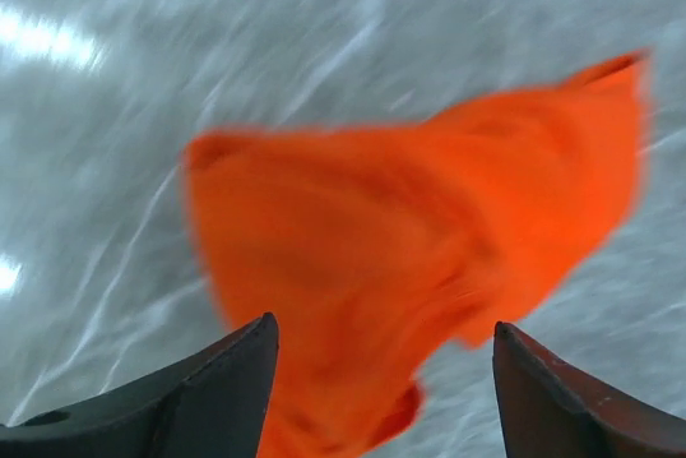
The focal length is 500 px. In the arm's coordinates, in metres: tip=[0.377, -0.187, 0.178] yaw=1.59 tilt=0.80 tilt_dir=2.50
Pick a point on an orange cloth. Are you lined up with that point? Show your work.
Orange cloth: at (386, 241)
Going straight down, the gripper lands at: (267, 249)
Error right in the picture: about 0.060 m
Error up in the picture: about 0.000 m
Picture right, in the arm's axes = (cos(yaw), sin(yaw)) = (cos(1.59), sin(1.59)) = (-0.019, 1.000)
Picture up, in the arm's axes = (-sin(yaw), cos(yaw)) = (-1.000, -0.019)
Move = error right * picture right + error up * picture up = 0.060 * (-0.019, 1.000) + 0.000 * (-1.000, -0.019) = (-0.001, 0.060) m
Target = tip + move = (0.377, -0.187) + (-0.001, 0.060) = (0.376, -0.127) m
Length of the move = sqrt((-0.001)^2 + 0.060^2) = 0.060 m
Lined up (within 0.02 m)? 0.060 >= 0.02, so no
